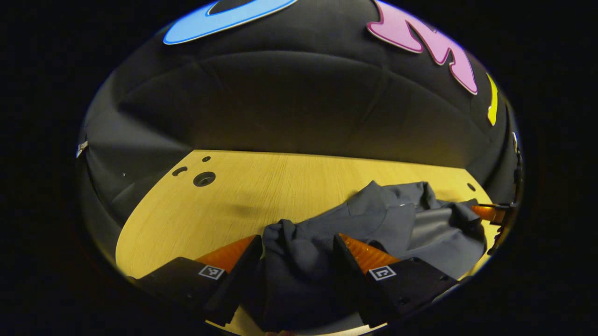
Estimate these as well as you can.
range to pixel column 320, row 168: 32 cm
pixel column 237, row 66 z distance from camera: 17 cm
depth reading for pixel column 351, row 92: 21 cm
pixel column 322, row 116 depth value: 26 cm
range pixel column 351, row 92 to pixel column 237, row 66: 20 cm
